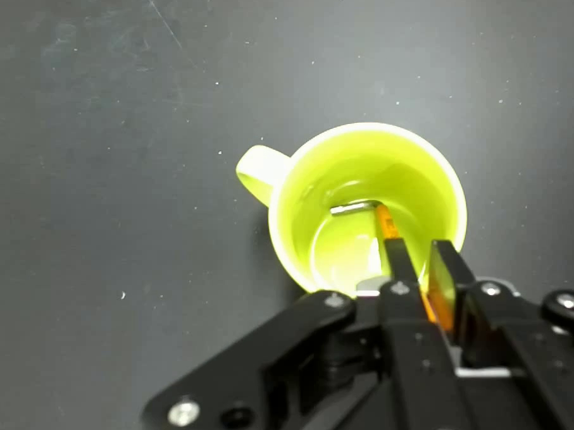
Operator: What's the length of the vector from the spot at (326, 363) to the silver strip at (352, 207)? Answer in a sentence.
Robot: distance from the spot at (326, 363) to the silver strip at (352, 207) is roughly 7.0 in
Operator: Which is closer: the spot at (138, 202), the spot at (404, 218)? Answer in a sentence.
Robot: Between the spot at (404, 218) and the spot at (138, 202), the nearer to the camera turns out to be the spot at (404, 218).
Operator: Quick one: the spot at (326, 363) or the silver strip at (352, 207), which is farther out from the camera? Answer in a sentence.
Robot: Out of the silver strip at (352, 207) and the spot at (326, 363), the one further from the camera is the silver strip at (352, 207).
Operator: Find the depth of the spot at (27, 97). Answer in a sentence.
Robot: In this image, the depth of the spot at (27, 97) is roughly 14.8 in.
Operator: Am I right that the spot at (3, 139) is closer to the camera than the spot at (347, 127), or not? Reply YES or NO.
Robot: NO
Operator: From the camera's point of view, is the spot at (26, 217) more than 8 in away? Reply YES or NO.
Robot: YES
